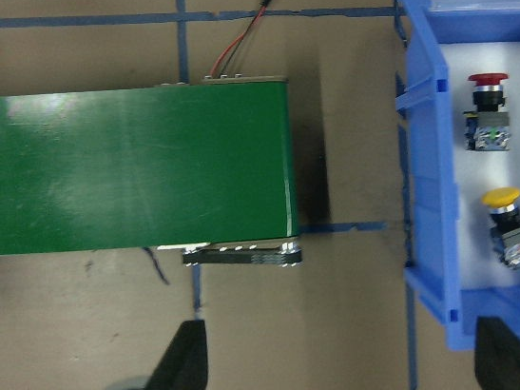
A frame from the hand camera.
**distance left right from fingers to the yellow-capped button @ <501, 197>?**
18.3cm right

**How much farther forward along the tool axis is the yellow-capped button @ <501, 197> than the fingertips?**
28.5cm

